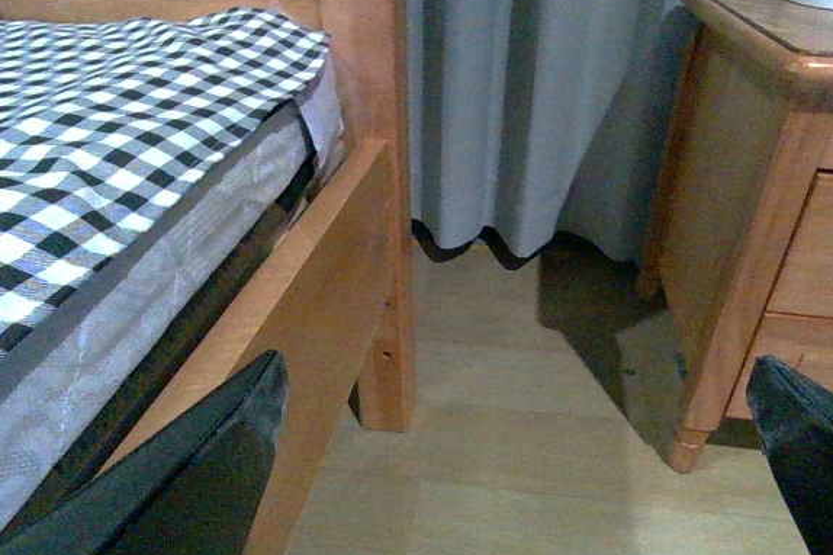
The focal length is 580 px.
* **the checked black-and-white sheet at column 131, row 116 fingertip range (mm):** 274
